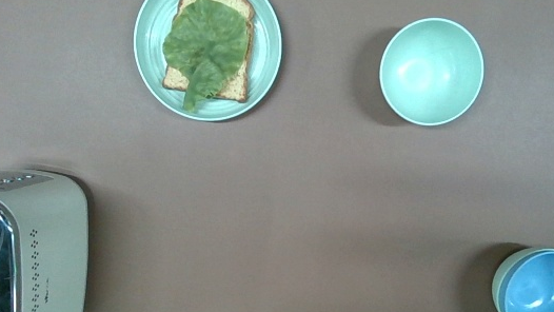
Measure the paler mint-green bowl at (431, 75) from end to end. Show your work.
Actual size: about 13.5 cm
Edges: (431, 18), (431, 124)
Size in the image = 124 - 18 = 106 px
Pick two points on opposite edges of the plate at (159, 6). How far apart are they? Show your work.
Actual size: about 19.9 cm
Edges: (134, 43), (281, 43)
Size in the image = 281 - 134 = 147 px
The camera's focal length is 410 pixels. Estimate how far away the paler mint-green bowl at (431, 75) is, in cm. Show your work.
Distance = focal length * actual size / size in the image = 410 * 13.5 / 106 = 52.2 cm
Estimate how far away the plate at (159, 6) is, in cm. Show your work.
Distance = focal length * actual size / size in the image = 410 * 19.9 / 147 = 55.5 cm
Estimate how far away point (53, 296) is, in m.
0.518
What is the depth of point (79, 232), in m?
0.567
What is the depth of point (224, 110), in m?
0.572
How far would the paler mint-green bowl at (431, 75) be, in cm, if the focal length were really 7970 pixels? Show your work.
Distance = focal length * actual size / size in the image = 7970 * 13.5 / 106 = 1015.0 cm
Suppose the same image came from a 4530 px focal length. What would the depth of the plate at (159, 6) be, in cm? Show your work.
Distance = focal length * actual size / size in the image = 4530 * 19.9 / 147 = 613.2 cm
